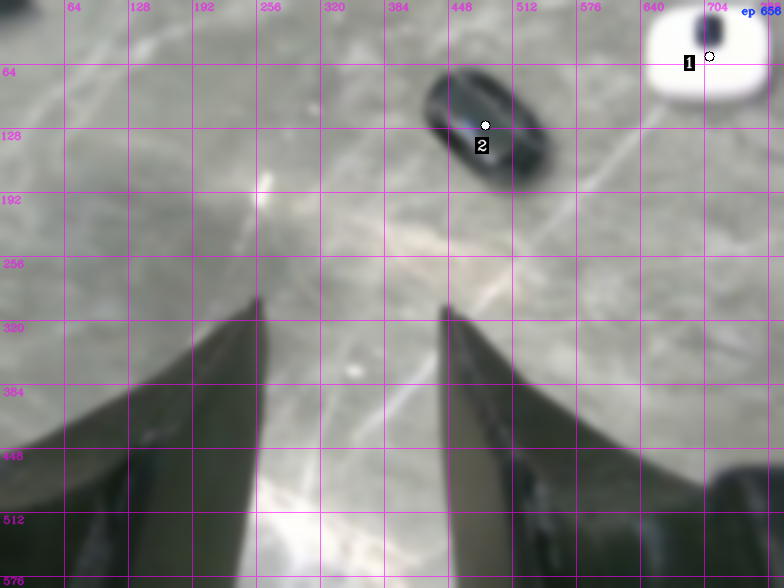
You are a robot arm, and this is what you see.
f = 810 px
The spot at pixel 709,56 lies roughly 11 in from the fingertips.
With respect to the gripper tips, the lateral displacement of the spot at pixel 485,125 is 2 in to the right.
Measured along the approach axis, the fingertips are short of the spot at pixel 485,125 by 8 in.
